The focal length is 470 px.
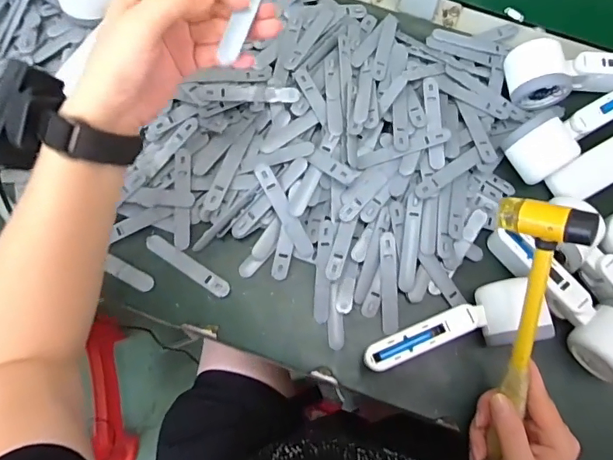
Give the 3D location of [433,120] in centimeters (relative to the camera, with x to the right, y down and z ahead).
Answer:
(12.4, -10.7, 45.4)

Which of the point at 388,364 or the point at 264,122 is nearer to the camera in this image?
the point at 388,364

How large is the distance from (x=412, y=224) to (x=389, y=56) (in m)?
0.186

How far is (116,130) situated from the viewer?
0.329 m

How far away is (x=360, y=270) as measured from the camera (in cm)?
44.3

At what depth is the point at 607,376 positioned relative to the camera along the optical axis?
39.2 centimetres

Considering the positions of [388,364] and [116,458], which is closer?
[388,364]

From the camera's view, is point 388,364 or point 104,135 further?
point 388,364

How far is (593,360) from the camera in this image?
398 millimetres

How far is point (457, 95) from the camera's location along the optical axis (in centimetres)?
47.9

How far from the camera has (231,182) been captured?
456 mm

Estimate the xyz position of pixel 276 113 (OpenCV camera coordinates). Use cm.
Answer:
(-2.9, -11.5, 47.1)

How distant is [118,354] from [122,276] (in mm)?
775

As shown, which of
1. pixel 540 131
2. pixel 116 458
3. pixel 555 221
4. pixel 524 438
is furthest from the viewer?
pixel 116 458

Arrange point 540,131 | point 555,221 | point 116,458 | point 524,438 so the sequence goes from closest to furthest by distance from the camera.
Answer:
point 555,221 → point 524,438 → point 540,131 → point 116,458

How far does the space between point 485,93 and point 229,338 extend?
0.358m

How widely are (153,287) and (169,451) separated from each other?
23.8cm

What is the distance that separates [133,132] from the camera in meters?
0.340

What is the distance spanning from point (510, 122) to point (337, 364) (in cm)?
30.1

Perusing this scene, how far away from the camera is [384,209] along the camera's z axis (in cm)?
44.6

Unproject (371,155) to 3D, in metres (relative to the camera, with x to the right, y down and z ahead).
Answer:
(0.064, -0.073, 0.459)

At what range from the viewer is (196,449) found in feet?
1.831

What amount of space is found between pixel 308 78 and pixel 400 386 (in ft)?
1.015
